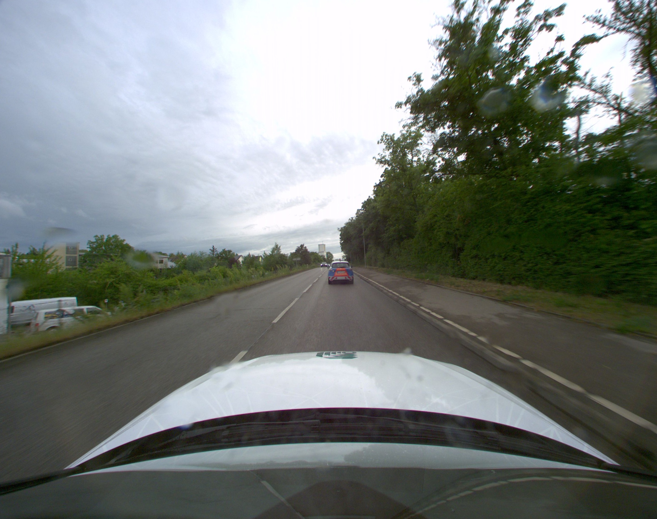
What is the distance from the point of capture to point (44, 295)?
1113 inches

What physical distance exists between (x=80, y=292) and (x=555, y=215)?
1875 inches

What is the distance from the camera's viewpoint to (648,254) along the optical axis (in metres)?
5.23

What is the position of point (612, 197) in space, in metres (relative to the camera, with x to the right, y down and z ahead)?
(7.65, -1.64, 6.75)

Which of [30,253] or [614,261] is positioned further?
[30,253]

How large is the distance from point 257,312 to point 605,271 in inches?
360

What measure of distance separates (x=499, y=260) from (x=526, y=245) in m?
1.57

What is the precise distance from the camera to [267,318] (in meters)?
6.66

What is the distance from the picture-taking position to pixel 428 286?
11303mm

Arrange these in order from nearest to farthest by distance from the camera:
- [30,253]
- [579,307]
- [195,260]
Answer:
1. [579,307]
2. [30,253]
3. [195,260]

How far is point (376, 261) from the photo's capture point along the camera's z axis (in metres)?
39.1

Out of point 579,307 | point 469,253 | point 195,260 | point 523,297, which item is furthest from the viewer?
point 195,260

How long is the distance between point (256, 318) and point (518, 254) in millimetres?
8993

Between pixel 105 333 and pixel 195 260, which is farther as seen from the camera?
pixel 195 260

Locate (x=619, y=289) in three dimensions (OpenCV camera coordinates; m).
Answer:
(6.86, 0.74, 5.89)

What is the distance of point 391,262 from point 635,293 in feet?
75.1

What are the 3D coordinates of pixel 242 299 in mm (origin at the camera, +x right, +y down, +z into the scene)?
(-3837, 1737, 10448)

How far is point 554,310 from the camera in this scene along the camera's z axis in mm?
5360

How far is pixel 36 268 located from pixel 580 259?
50368 millimetres

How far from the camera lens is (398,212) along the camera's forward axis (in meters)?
21.8

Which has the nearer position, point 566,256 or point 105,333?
point 105,333

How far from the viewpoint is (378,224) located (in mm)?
30954

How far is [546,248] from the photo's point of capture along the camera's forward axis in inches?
297
